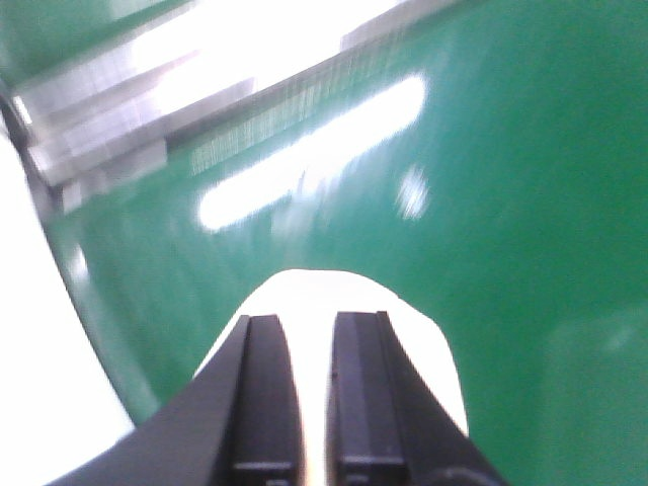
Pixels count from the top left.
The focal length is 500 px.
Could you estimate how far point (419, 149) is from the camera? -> 29.7 cm
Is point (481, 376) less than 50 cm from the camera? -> yes
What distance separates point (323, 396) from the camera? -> 9.6 cm
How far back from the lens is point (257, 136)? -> 31.0 cm
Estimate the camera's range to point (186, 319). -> 28.5 cm
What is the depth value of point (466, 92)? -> 30.0 cm
